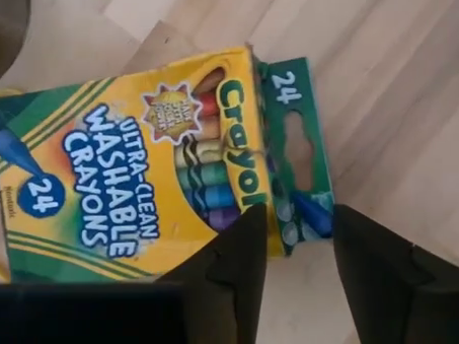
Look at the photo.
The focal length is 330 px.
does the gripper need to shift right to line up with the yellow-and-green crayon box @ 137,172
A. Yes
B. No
B
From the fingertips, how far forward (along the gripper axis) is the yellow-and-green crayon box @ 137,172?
0.007 meters
